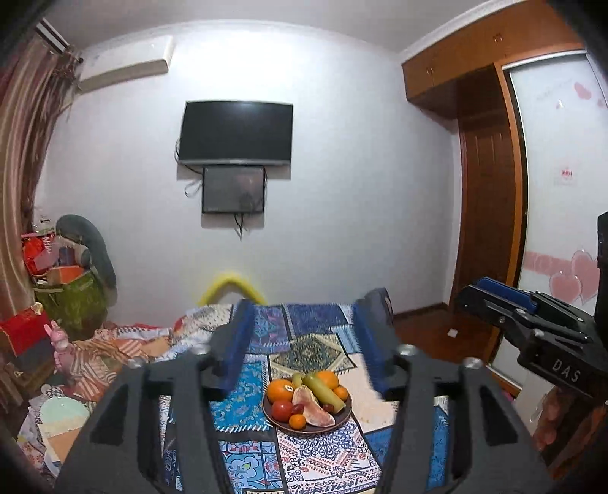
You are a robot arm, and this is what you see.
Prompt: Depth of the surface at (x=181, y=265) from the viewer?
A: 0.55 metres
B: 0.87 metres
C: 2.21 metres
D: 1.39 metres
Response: D: 1.39 metres

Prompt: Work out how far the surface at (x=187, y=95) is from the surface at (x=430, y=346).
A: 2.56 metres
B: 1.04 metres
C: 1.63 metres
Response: A: 2.56 metres

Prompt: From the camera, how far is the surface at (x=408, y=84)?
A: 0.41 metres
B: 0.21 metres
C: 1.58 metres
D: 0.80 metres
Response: C: 1.58 metres

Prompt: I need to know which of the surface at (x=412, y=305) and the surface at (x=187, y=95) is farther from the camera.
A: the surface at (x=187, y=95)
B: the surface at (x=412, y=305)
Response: B: the surface at (x=412, y=305)

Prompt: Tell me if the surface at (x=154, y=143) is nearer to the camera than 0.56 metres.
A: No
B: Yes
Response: A: No

